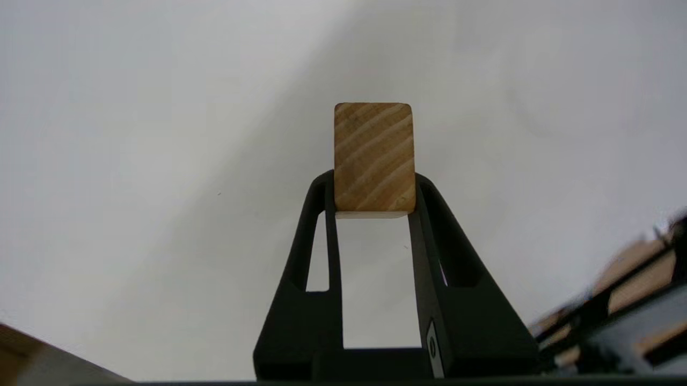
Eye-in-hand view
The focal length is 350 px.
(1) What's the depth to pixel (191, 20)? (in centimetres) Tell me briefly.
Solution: From where the picture was taken, pixel (191, 20) is about 19.9 cm away.
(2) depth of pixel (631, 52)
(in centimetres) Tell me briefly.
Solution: Pixel (631, 52) sits 20.7 cm from the camera.
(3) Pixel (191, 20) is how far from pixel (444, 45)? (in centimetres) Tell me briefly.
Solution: The segment joining pixel (444, 45) and pixel (191, 20) has a length of 14.9 cm.
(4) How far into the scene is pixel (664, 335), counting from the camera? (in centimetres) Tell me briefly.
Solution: Seen from the camera, pixel (664, 335) lies at a depth of 33.6 cm.
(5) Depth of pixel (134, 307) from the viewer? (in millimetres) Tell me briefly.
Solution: The distance between the lens and pixel (134, 307) is 319 mm.
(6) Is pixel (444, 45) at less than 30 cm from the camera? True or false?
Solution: True
